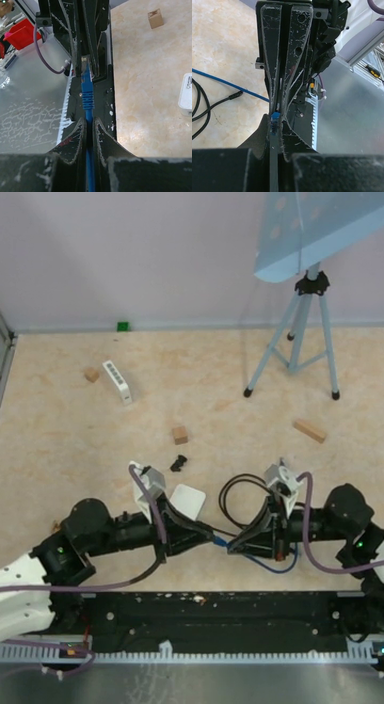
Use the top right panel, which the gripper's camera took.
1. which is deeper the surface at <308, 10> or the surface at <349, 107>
The surface at <349, 107>
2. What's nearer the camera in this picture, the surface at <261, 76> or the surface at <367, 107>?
The surface at <261, 76>
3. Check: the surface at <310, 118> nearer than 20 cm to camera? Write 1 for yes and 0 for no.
0
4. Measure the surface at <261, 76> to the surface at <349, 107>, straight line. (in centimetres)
31.6 cm
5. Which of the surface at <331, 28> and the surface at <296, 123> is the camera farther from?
The surface at <296, 123>
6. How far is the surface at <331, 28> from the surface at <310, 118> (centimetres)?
22.8 cm
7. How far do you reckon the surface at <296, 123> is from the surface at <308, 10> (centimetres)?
28.4 cm
